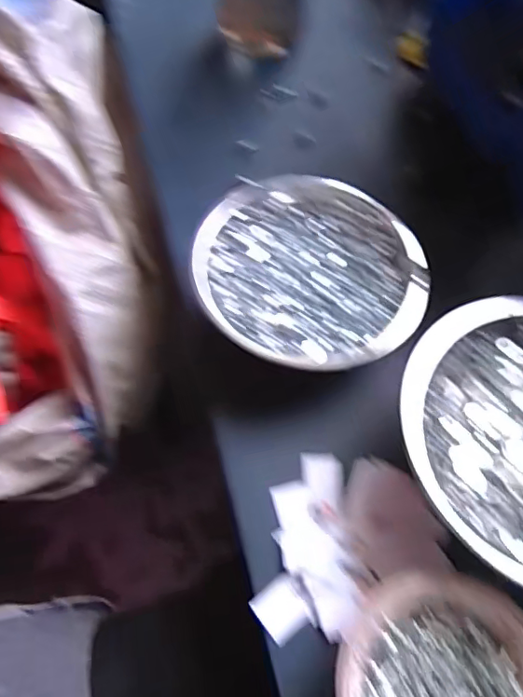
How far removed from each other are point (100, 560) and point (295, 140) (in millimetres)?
726

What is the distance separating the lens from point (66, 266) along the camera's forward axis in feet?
1.65

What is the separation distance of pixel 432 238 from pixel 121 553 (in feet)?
2.30

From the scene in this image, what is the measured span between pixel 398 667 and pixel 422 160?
43.2cm

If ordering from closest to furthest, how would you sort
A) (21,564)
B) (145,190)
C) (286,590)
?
1. (286,590)
2. (145,190)
3. (21,564)

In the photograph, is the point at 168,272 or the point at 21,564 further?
the point at 21,564

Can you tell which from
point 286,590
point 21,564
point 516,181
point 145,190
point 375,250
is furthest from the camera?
point 21,564

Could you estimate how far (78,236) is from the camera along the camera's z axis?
0.53 meters

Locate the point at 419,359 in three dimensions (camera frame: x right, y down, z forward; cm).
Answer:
(10.2, 0.7, 35.1)

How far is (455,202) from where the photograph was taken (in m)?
0.53

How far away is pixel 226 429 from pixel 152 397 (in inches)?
6.33

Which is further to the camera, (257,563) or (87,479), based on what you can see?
(87,479)

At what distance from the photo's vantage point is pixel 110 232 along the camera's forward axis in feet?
1.75

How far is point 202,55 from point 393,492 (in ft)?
1.72

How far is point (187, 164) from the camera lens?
0.56 meters

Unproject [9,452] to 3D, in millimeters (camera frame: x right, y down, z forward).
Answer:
(-241, 99, 518)

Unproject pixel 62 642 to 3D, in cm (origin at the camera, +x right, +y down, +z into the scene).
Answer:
(-16.5, 24.4, 45.0)

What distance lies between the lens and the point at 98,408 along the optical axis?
0.53 meters

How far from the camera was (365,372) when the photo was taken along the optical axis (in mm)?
411

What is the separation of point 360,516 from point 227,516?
1.847 feet

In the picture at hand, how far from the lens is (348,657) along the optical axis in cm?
30.5

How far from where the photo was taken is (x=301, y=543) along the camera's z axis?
363 mm

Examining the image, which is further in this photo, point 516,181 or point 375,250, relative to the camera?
point 516,181
